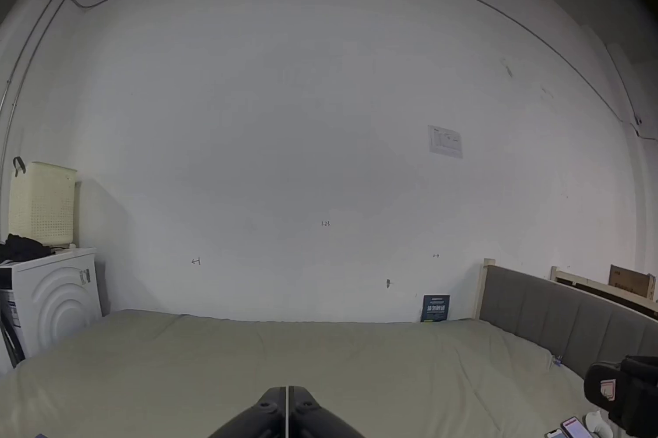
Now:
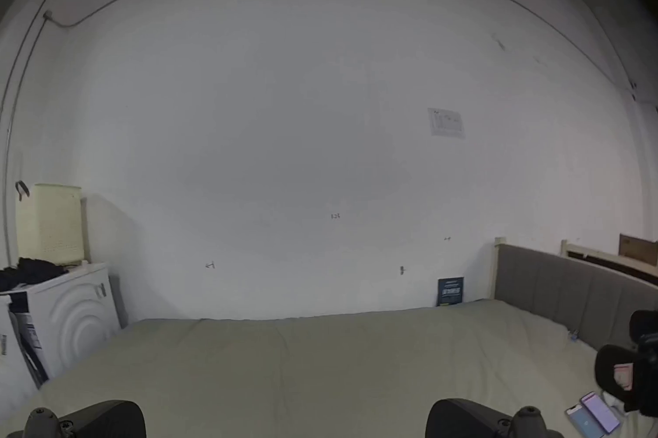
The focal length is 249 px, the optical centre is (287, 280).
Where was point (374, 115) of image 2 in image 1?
[375, 127]
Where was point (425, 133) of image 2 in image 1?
[424, 150]
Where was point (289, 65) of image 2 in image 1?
[296, 69]
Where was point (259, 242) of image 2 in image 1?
[247, 242]
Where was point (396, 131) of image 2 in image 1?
[395, 145]
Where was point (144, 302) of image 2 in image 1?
[128, 291]
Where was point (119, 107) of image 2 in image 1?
[124, 94]
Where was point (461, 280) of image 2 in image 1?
[447, 298]
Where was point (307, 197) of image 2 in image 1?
[299, 202]
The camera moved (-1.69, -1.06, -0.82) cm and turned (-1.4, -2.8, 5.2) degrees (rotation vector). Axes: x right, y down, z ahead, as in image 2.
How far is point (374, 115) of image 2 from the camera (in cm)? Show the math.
In image 1: (375, 127)
Lens distortion: too large to triangulate
Estimated depth ≈ 101.4 cm
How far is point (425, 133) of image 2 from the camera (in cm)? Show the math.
In image 1: (424, 150)
Lens distortion: too large to triangulate
Estimated depth ≈ 101.3 cm
